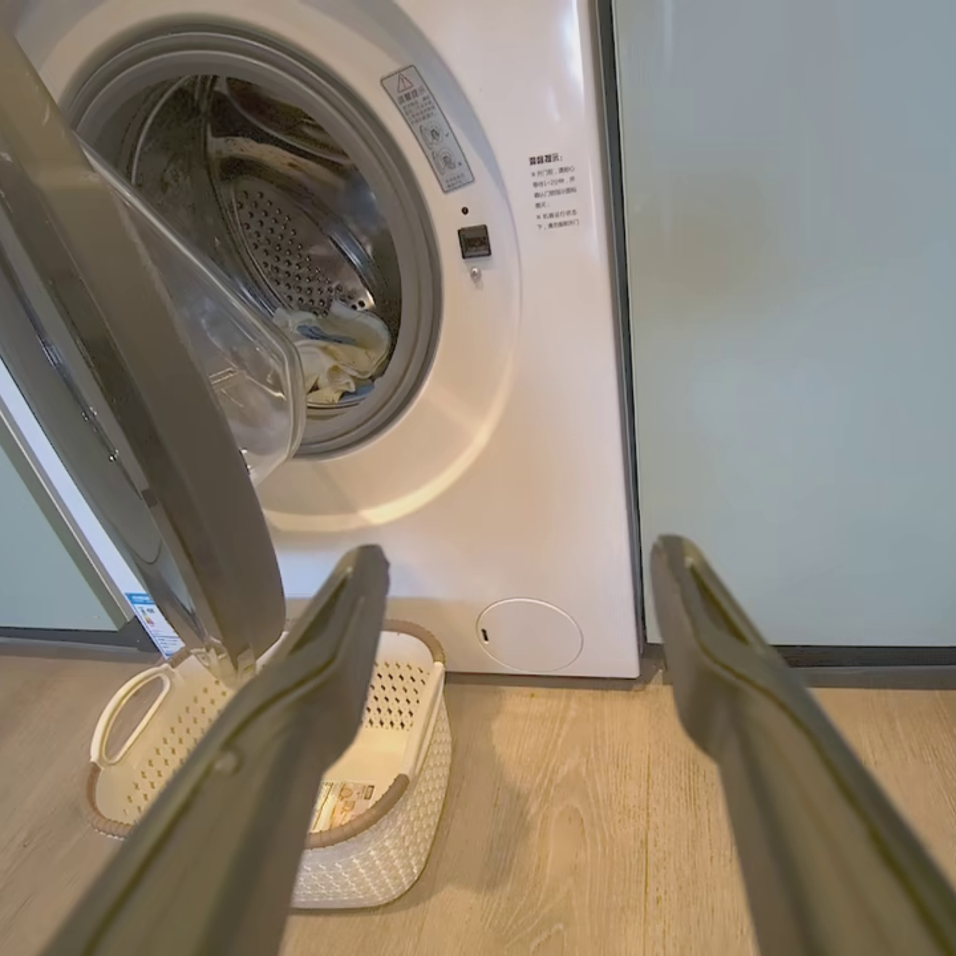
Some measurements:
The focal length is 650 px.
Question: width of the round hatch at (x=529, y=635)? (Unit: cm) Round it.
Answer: It's about 11cm across.

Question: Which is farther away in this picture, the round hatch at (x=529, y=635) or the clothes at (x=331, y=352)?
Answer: It's the round hatch.

